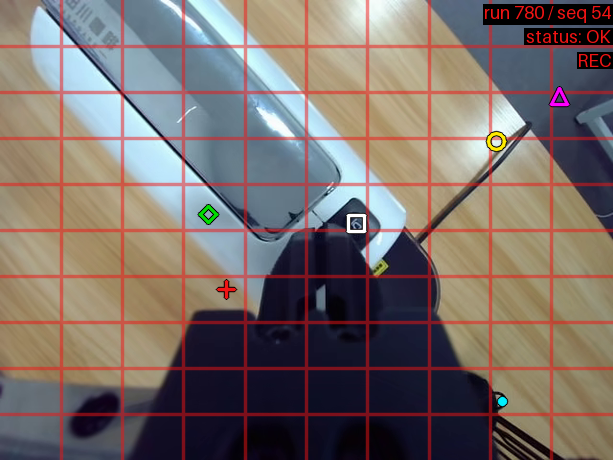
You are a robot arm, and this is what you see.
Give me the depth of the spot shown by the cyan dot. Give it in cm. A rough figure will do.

38 centimetres

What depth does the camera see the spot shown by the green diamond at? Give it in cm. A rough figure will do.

14 centimetres

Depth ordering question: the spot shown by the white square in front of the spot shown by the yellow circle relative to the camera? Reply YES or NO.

YES

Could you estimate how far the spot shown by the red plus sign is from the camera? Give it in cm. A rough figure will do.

33 centimetres

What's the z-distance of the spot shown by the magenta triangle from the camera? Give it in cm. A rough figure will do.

130 centimetres

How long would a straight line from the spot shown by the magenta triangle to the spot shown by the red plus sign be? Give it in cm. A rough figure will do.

175 centimetres

